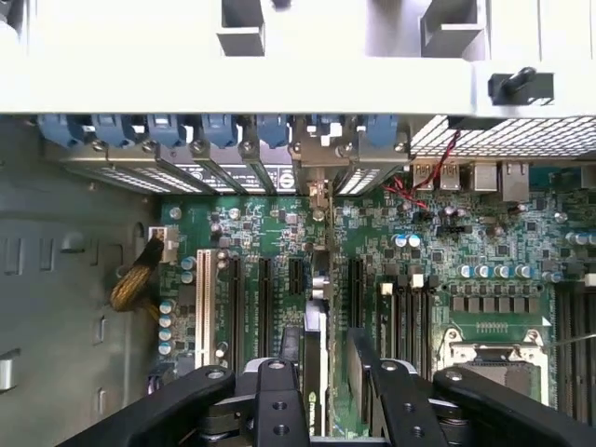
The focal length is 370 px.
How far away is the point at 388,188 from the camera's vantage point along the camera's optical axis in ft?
0.805

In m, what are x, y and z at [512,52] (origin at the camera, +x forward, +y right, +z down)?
(0.284, 0.169, -0.137)

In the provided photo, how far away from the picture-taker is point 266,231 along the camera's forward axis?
0.257 metres

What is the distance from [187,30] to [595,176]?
0.306m

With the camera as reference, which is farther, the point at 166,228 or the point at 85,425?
the point at 166,228

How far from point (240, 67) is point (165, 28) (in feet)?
0.730

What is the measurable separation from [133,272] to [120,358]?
0.065m

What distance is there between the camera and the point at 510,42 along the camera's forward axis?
284 millimetres

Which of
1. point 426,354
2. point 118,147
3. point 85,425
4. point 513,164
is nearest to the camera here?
point 118,147

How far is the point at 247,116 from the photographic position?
142mm

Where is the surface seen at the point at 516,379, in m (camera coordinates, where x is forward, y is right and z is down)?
(0.247, 0.150, 0.104)

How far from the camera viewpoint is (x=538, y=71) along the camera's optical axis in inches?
4.22

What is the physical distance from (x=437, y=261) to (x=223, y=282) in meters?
0.149

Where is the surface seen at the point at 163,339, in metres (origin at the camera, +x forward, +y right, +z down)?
(0.247, -0.091, 0.076)

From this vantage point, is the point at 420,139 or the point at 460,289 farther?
the point at 460,289

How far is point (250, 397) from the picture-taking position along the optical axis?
3.85 inches

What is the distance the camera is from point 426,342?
0.249 m

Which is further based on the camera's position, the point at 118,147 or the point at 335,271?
the point at 335,271

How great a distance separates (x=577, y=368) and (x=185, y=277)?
0.905 feet

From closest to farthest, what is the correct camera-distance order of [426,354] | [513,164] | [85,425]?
[85,425], [513,164], [426,354]

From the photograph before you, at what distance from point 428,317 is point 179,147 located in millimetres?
193

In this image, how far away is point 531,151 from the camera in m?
0.210

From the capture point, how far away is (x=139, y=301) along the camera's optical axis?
0.233m
